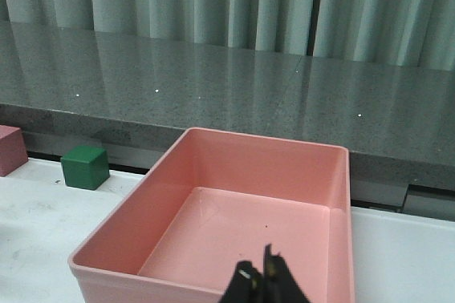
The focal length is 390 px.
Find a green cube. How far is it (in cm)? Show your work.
Location: (84, 164)
Endpoints: (85, 146), (85, 188)
Apparent size = 188 - 146 = 42 px
True size ≈ 6.7 cm
Distance from the camera = focal length × true size / apparent size = 390 × 6.7 / 42 = 62.2 cm
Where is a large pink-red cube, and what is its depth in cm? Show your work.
Location: (13, 152)
Endpoints: (14, 127), (14, 169)
Apparent size = 169 - 127 = 42 px
True size ≈ 6.8 cm
Distance from the camera = focal length × true size / apparent size = 390 × 6.8 / 42 = 63.1 cm
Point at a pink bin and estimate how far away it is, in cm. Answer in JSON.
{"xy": [227, 194], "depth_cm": 61.4}
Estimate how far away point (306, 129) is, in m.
0.64
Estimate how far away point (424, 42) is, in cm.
108.9
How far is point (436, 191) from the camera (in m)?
0.60
